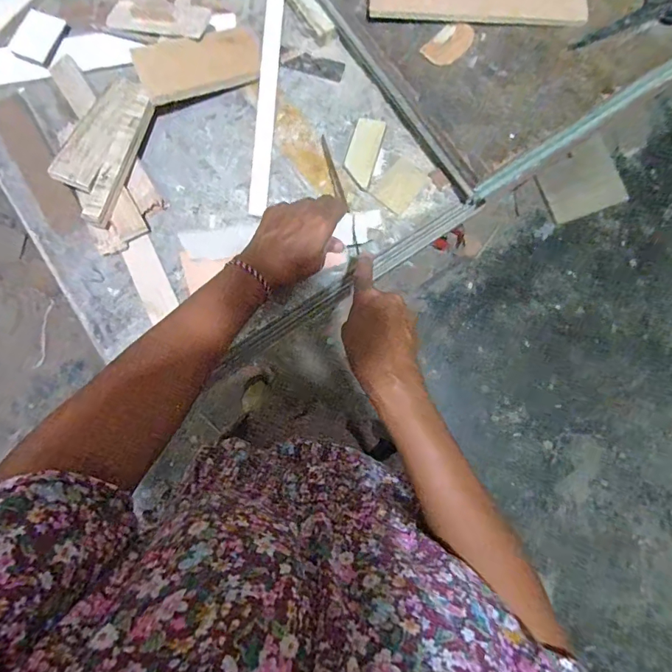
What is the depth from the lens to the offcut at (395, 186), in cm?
49.8
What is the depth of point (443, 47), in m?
0.46
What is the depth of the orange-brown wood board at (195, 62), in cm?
49.0
